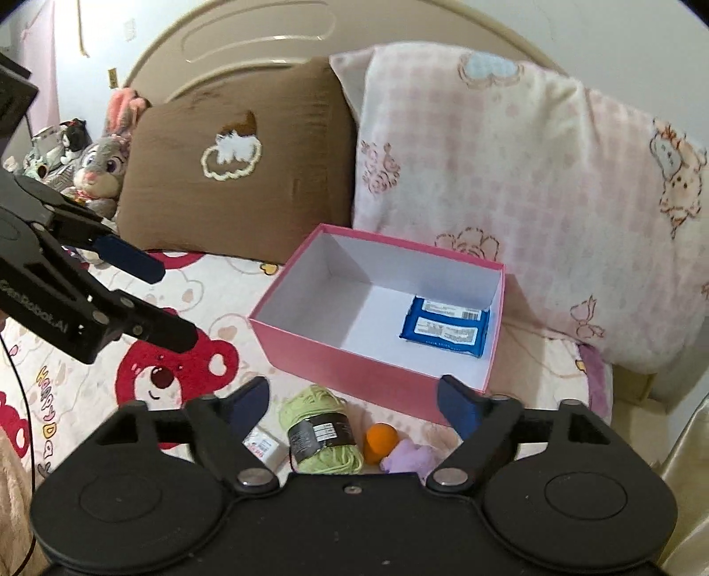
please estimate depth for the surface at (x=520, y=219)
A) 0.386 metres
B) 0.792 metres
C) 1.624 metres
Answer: A)
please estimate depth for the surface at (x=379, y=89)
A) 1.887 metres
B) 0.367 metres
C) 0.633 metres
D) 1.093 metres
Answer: B)
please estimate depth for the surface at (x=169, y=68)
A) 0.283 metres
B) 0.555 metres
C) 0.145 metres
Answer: B)
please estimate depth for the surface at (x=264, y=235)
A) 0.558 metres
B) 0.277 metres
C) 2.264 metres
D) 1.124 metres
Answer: A)
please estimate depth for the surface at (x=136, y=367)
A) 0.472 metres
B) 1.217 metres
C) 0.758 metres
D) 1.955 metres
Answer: A)
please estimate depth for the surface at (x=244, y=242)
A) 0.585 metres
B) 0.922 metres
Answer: A)
